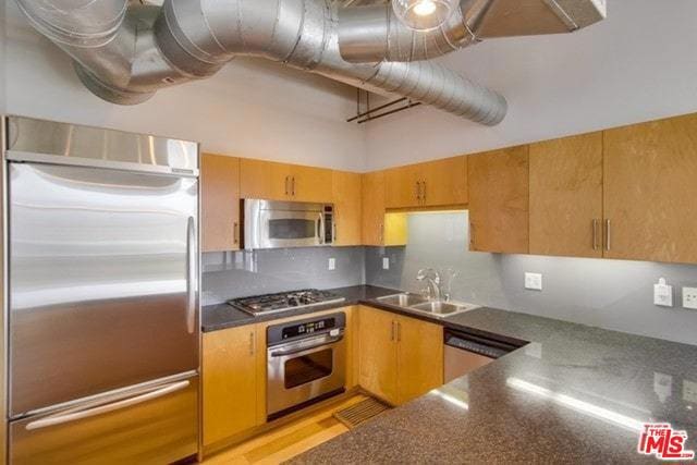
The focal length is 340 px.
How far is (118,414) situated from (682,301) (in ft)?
10.0

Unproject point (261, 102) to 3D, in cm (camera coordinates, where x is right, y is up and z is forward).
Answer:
(-77, 116, 303)

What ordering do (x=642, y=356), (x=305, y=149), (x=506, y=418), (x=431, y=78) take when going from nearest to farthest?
(x=506, y=418) < (x=642, y=356) < (x=431, y=78) < (x=305, y=149)

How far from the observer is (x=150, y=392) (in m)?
1.91

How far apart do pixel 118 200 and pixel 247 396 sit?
1.51 m

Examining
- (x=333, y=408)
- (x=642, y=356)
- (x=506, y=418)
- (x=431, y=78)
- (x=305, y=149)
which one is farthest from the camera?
(x=305, y=149)

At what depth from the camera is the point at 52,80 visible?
214 cm

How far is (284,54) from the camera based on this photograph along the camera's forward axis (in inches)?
60.8

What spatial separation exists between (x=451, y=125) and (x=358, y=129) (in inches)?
45.4

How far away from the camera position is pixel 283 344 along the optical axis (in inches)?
97.7

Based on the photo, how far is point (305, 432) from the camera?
2.51 metres

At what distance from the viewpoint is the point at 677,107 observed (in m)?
1.81

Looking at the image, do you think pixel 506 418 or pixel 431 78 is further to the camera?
pixel 431 78

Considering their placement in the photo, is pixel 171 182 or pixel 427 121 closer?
pixel 171 182

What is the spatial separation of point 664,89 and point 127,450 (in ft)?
11.6

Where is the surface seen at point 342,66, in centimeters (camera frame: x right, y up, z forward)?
(-3, 83, 171)

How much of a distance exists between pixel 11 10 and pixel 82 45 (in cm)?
117

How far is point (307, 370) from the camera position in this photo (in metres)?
2.68

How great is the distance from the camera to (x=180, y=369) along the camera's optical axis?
6.63 feet

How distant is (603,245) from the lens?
1.80 metres

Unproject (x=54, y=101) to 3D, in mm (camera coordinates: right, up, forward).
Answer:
(-1854, 825, 2146)

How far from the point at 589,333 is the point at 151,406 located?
101 inches

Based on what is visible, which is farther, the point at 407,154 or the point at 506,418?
the point at 407,154
